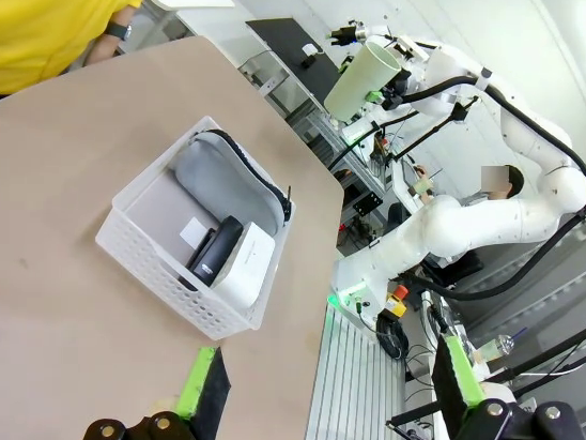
Question: Is the spot at [57, 294] further back in the scene than the spot at [563, 36]? (Y/N)
Answer: N

Question: Looking at this photo, would you say the spot at [552, 81] is nearer to the camera than the spot at [224, 106]? (Y/N)
Answer: N

Question: Determine whether the spot at [339, 256] or the spot at [26, 320] is closer to the camera.
Answer: The spot at [26, 320]

Question: Tell me the distance from the viewpoint to the spot at [497, 32]. (Unit: cm)
Answer: 234.6 centimetres

Question: How long would a straight line from the spot at [224, 106] to the spot at [552, 81] be in cm?
Answer: 273.9 centimetres

